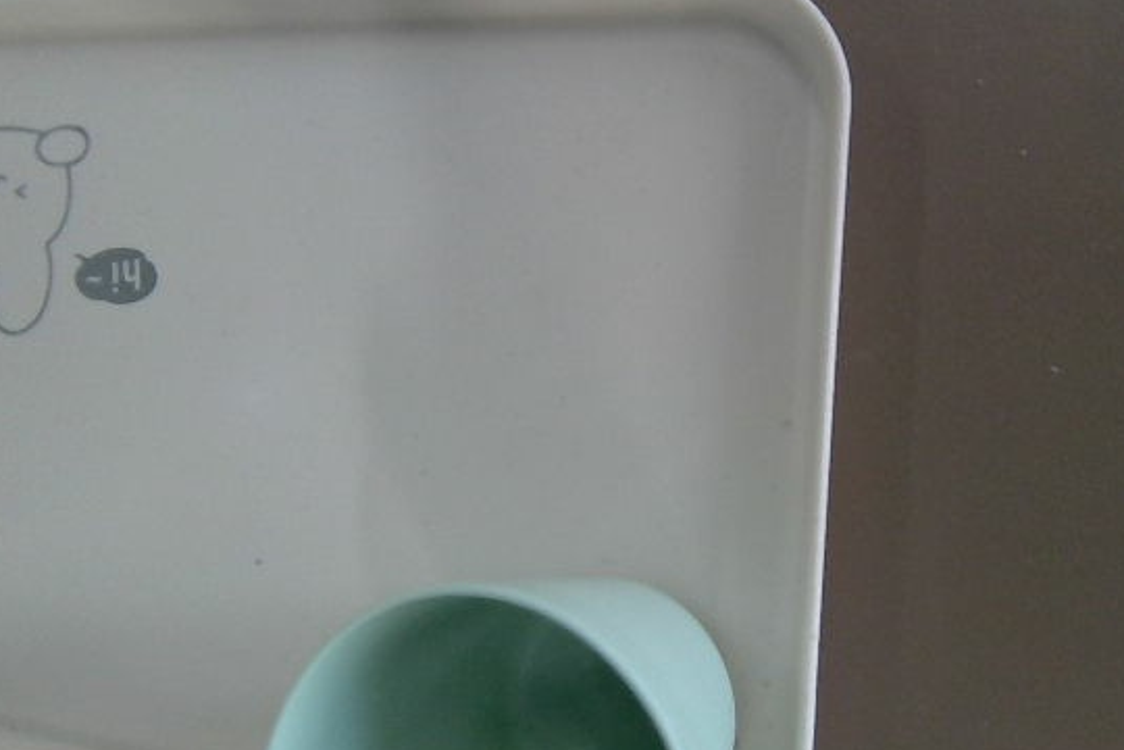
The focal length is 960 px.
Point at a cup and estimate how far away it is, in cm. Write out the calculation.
Position in the image: (556, 703)
Opposite edges: (286, 704), (731, 704)
Span in pixels = 731 - 286 = 445 px
Actual span ≈ 9.5 cm
Distance = focal length * actual span / span in pixels = 960 * 9.5 / 445 = 20.5 cm
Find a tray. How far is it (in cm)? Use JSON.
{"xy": [371, 288], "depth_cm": 25.6}
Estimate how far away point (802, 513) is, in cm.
22.3
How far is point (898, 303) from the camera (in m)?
0.222
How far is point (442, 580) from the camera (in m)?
0.245
